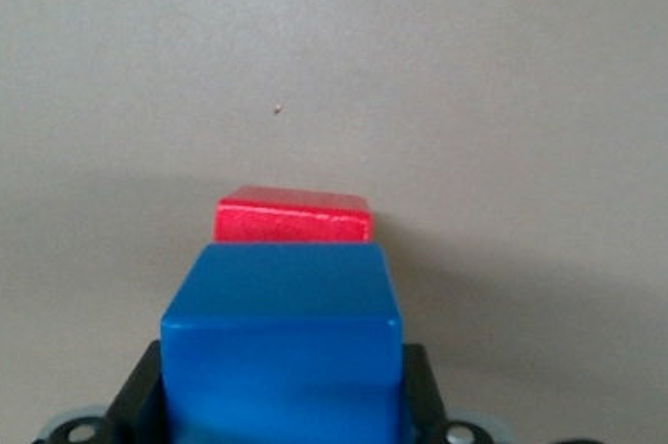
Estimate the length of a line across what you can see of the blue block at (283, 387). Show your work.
True span ≈ 4.7 cm
Edges: (164, 387), (399, 387)
Span in the image = 399 - 164 = 235 px
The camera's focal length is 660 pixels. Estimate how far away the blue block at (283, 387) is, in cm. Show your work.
Distance from the camera = focal length × true span / span in the image = 660 × 4.7 / 235 = 13.2 cm
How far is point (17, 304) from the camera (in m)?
0.305
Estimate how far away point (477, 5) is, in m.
0.299
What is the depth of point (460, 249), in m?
0.302
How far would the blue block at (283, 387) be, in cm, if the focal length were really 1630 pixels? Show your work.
Distance from the camera = focal length × true span / span in the image = 1630 × 4.7 / 235 = 32.6 cm
